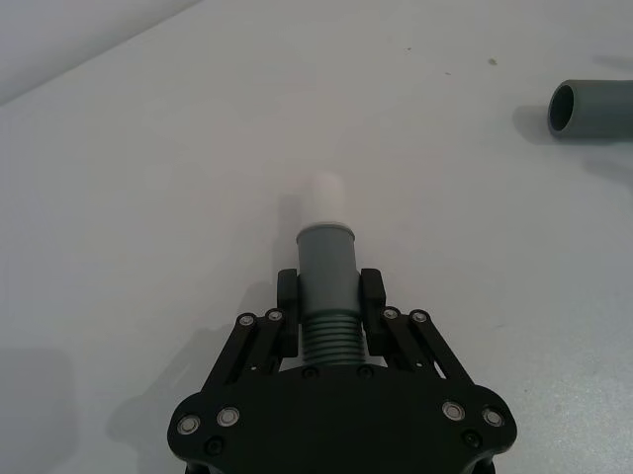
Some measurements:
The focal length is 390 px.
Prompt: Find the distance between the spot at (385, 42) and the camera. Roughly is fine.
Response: ~24 centimeters

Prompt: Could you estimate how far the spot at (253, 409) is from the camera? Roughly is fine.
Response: ~10 centimeters

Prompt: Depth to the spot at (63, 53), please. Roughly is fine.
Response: ~22 centimeters

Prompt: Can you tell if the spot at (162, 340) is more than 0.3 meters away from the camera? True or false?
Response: false

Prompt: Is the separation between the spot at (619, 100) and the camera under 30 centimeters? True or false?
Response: true

